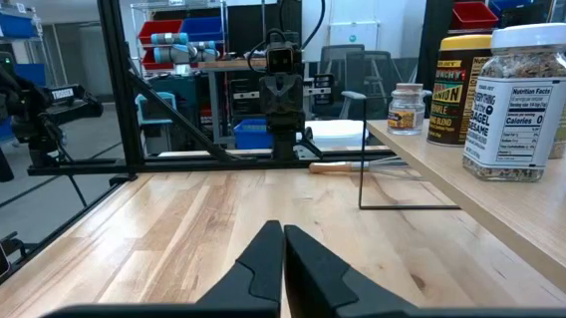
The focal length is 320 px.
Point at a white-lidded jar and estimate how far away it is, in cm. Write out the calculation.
Pixel: (522, 89)
Opposite edges: (505, 179), (535, 25)
Span in the image = √((535 − 505)² + (179 − 25)²) = 157 px
Real span ≈ 10.5 cm
Distance = focal length × real span / span in the image = 320 × 10.5 / 157 = 21.4 cm
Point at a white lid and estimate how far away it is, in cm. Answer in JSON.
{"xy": [540, 34], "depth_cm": 20.6}
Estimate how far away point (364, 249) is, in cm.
42.9
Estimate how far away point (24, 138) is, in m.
0.77
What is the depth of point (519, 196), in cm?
21.8
